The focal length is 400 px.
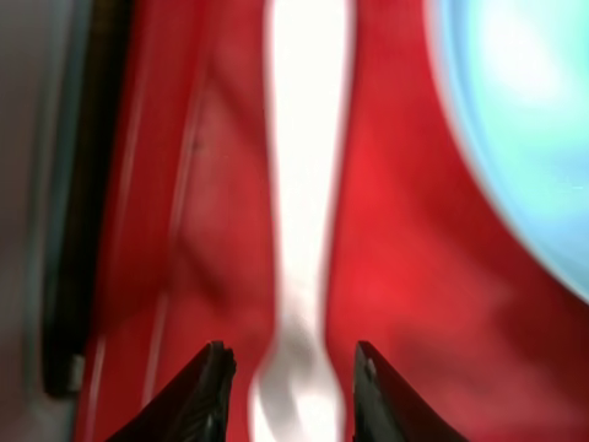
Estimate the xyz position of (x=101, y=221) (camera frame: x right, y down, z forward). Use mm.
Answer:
(-59, 0, 120)

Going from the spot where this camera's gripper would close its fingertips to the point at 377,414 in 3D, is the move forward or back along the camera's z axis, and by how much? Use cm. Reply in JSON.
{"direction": "back", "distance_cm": 2.6}

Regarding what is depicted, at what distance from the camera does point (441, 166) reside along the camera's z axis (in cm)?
11.5

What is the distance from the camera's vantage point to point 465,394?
12.0 cm

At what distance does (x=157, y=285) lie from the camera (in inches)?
4.88

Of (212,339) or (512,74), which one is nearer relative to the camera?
(512,74)

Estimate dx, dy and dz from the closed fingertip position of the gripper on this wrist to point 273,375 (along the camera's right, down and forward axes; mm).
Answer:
(-5, 13, 27)

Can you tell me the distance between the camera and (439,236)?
0.382ft

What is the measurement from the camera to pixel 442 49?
0.110 meters

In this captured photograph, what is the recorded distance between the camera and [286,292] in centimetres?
12.0

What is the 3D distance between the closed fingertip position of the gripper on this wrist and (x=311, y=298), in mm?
27

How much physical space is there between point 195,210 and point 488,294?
0.299ft

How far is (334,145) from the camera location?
115 mm

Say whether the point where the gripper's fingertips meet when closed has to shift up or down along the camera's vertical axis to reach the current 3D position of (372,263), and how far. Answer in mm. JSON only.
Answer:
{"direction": "up", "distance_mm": 21}

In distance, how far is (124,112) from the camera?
0.113 m

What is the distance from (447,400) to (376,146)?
80 millimetres

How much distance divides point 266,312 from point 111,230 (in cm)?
5.2

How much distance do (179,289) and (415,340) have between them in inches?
2.91

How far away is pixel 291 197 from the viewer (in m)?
0.117

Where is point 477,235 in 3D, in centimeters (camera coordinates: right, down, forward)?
(5.3, 0.4, 11.5)

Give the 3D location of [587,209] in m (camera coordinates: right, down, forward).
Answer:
(0.077, -0.003, 0.105)

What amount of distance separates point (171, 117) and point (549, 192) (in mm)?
108
